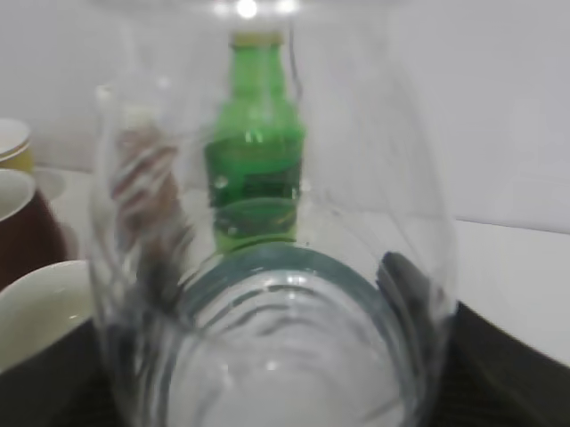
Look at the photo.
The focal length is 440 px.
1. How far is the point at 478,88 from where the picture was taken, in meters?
0.354 m, roughly.
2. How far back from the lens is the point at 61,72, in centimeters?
That's 42.0 cm.
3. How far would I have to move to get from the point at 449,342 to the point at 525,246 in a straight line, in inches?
Roughly 14.0 in in a straight line.
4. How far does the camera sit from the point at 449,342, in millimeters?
79 mm or so.
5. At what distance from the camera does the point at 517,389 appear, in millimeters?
The depth is 62 mm.
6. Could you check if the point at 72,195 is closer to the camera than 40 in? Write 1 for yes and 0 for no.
1
